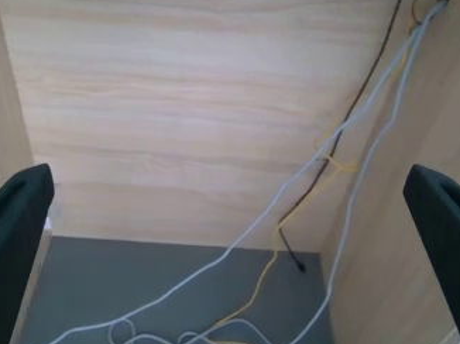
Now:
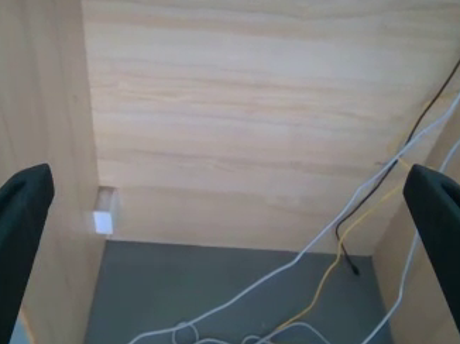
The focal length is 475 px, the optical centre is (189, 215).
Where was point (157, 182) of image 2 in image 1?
[94, 177]
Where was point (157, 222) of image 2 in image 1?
[99, 217]
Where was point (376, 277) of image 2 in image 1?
[322, 273]
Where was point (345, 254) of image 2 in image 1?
[288, 250]
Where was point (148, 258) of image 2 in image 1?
[92, 254]
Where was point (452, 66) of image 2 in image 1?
[374, 61]
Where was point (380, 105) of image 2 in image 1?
[307, 99]
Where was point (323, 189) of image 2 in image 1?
[261, 185]
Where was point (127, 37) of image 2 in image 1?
[45, 31]
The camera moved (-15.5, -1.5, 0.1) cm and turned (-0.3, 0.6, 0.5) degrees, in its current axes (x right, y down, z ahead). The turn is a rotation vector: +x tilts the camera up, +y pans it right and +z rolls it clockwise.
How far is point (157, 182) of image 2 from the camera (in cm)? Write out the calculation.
Match in image 1: (94, 177)
Lens distortion: small
Corrected for the turn = (94, 177) rotated by (0.3, -0.6, -0.5) degrees = (88, 175)
Disparity in x = 88 - 157 = -69 px
Pixels from centre = 88 - 189 = -101 px
Depth = (focal length * move right - pixels from centre * move ahead) / disparity = (475 * (-15.5) - (-101) * 0.1) / (-69) = (-7362.5 - (-10.1)) / (-69) = -7352.4 / (-69) = 106.6 cm
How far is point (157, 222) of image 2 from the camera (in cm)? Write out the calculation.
Match in image 1: (99, 217)
Lens distortion: small
Corrected for the turn = (99, 217) rotated by (0.3, -0.6, -0.5) degrees = (94, 215)
Disparity in x = 94 - 157 = -63 px
Pixels from centre = 94 - 189 = -95 px
Depth = (focal length * move right - pixels from centre * move ahead) / disparity = (475 * (-15.5) - (-95) * 0.1) / (-63) = (-7362.5 - (-9.5)) / (-63) = -7353 / (-63) = 116.7 cm
